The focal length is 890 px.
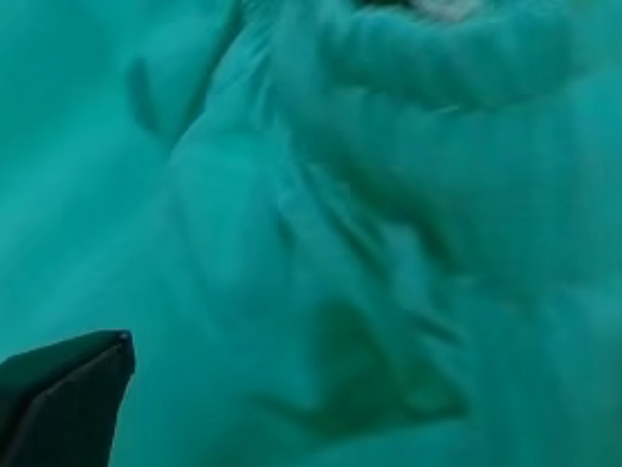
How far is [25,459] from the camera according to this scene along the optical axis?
0.244 feet

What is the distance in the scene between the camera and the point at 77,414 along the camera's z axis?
0.291 ft

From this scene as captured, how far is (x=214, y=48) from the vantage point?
0.487ft

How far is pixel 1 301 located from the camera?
15.7 cm

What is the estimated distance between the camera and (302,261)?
0.120 metres

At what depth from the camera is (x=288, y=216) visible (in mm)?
121

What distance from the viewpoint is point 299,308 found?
120 millimetres
